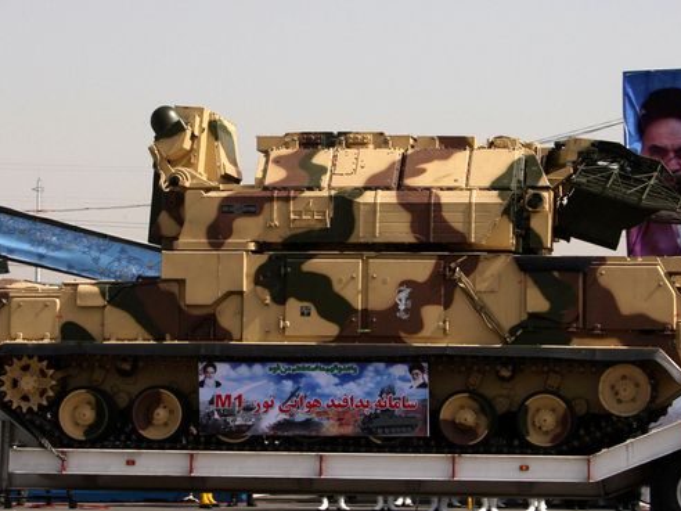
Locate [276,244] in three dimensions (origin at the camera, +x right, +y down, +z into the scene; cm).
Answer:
(-85, -15, 2014)

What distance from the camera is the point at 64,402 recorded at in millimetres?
19966

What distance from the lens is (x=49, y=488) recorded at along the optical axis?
1967cm

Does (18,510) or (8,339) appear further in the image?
(18,510)

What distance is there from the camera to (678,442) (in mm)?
18406

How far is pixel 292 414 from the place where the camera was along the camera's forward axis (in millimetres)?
19571

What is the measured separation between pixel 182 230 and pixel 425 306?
3.49 meters

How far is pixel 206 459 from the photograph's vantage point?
1913cm

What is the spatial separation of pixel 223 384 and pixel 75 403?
2.02 meters

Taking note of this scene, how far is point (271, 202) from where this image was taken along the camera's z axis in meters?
20.1

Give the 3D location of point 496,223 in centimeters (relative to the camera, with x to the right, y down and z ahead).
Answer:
(201, -41, 1965)

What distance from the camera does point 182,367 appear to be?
2014cm

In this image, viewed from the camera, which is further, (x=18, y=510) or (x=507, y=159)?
(x=18, y=510)

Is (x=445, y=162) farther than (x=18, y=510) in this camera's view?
No

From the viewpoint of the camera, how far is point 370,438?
773 inches

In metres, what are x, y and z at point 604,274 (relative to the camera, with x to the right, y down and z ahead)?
(3.34, 0.25, 19.26)

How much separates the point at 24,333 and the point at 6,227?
10725mm

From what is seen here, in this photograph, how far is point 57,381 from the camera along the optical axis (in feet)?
65.8

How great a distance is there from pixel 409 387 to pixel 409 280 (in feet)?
4.46

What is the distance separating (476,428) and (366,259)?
2581 millimetres

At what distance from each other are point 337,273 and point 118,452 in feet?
11.7
